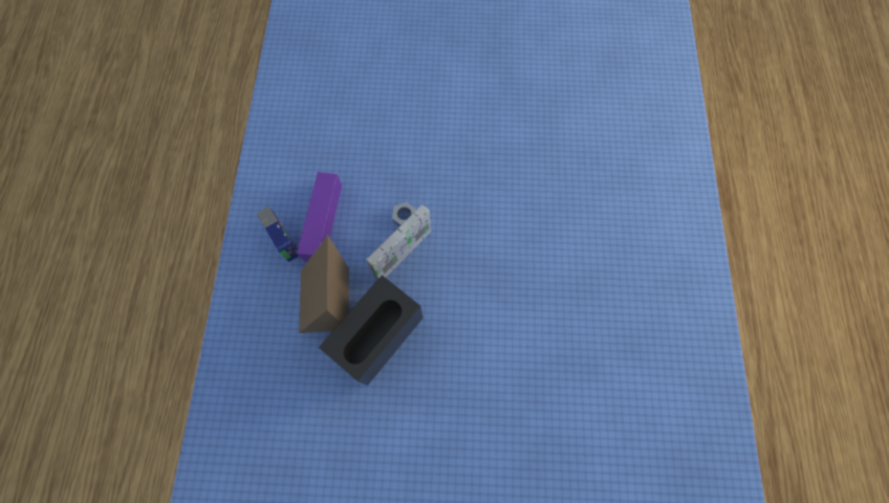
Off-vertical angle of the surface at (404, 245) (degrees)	0
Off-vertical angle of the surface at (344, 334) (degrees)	89
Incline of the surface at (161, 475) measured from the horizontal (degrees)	0
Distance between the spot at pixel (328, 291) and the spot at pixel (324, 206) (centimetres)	14
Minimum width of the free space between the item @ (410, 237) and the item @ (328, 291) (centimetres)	3
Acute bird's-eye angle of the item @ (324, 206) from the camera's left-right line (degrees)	82
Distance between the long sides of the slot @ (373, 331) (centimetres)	2
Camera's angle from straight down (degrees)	19
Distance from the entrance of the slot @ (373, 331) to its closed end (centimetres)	4
